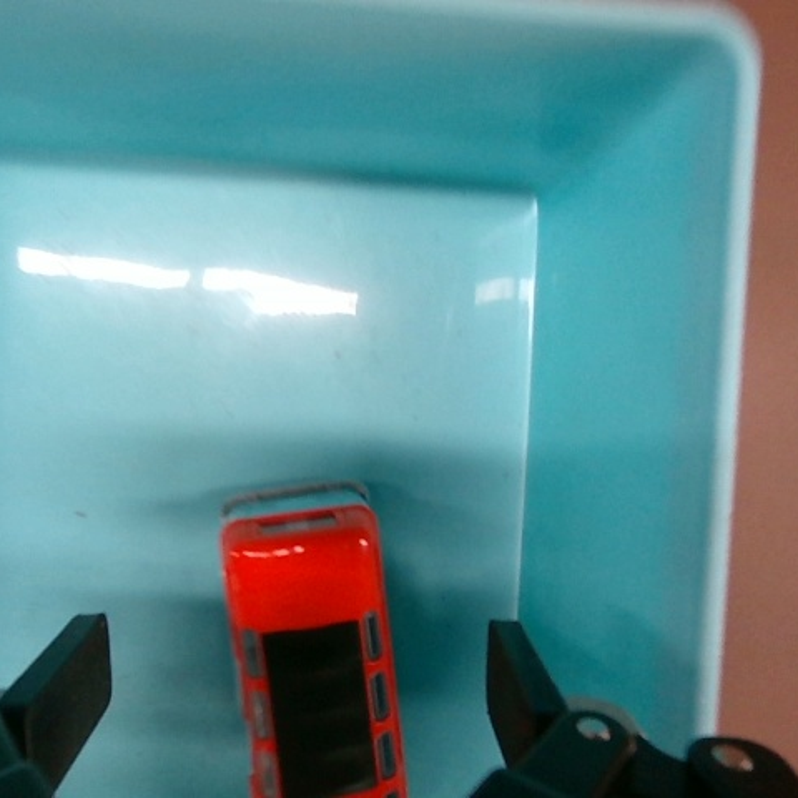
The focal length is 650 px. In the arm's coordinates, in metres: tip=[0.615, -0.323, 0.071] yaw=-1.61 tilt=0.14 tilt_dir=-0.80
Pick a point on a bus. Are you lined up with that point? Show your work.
Bus: at (310, 657)
Spot straight below the gripper: (301, 612)
Error right in the picture ≈ 0.002 m
Error up in the picture ≈ -0.013 m
Picture right, in the arm's axes = (cos(yaw), sin(yaw)) = (cos(-1.61), sin(-1.61)) = (-0.039, -0.999)
Picture up, in the arm's axes = (-sin(yaw), cos(yaw)) = (0.999, -0.039)
Move = error right · picture right + error up · picture up = 0.002 · (-0.039, -0.999) + (-0.013) · (0.999, -0.039) = (-0.013, -0.001) m
New position = tip + move = (0.615, -0.323) + (-0.013, -0.001) = (0.602, -0.324) m
Length of the move = √((-0.013)² + (-0.001)²) = 0.013 m
Lined up (within 0.02 m)? 0.013 < 0.02, so yes
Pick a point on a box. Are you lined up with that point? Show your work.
Box: at (625, 399)
Spot straight below the gripper: (301, 612)
Error right in the picture ≈ 0.088 m
Error up in the picture ≈ 0.058 m
Picture right, in the arm's axes = (cos(yaw), sin(yaw)) = (cos(-1.61), sin(-1.61)) = (-0.039, -0.999)
Picture up, in the arm's axes = (-sin(yaw), cos(yaw)) = (0.999, -0.039)
Move = error right · picture right + error up · picture up = 0.088 · (-0.039, -0.999) + 0.058 · (0.999, -0.039) = (0.055, -0.090) m
New position = tip + move = (0.615, -0.323) + (0.055, -0.090) = (0.670, -0.413) m
Length of the move = √(0.055² + (-0.090)²) = 0.105 m
Lined up (within 0.02 m)? 0.105 ≥ 0.02, so no
